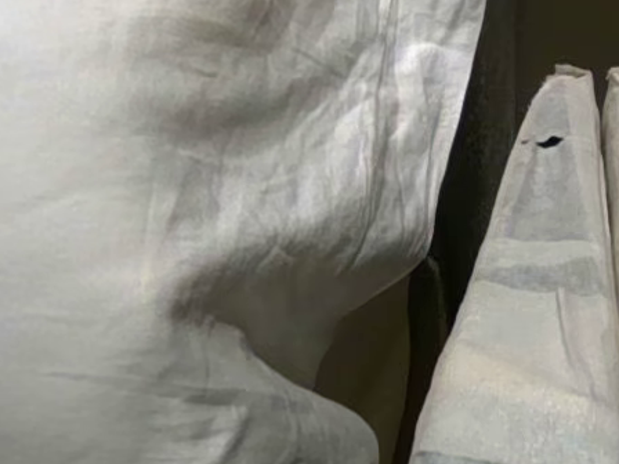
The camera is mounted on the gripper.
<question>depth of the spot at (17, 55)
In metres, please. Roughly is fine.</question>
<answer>It's roughly 0.25 metres from the lens.</answer>
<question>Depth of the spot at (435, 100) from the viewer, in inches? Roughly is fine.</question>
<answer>14 inches, roughly.</answer>
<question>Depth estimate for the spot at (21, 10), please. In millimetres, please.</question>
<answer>Roughly 253 millimetres.</answer>
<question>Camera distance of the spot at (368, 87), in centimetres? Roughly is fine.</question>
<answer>It's about 33 centimetres away.</answer>
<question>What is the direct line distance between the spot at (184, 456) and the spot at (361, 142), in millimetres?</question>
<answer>121 millimetres or so.</answer>
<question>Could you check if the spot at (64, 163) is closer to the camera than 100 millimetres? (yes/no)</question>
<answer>No.</answer>
